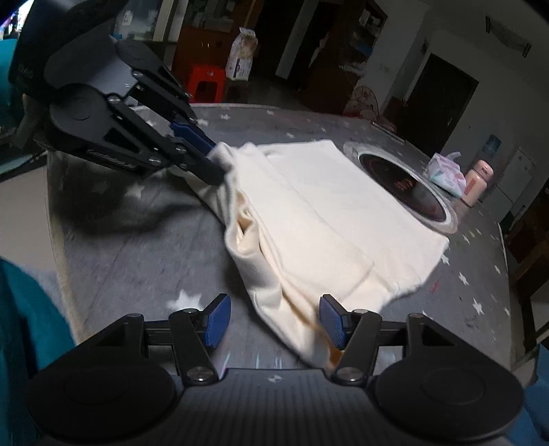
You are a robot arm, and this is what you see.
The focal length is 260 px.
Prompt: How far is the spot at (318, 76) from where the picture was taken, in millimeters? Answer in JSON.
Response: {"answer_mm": 3300}

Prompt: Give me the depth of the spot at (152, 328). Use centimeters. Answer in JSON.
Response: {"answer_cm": 8.4}

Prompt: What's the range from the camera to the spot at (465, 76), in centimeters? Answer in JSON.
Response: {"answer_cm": 288.6}

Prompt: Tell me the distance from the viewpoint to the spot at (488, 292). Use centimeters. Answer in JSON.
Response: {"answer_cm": 31.5}

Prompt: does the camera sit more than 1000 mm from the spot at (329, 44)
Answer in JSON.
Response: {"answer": true}

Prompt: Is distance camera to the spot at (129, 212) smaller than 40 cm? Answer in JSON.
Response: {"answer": true}

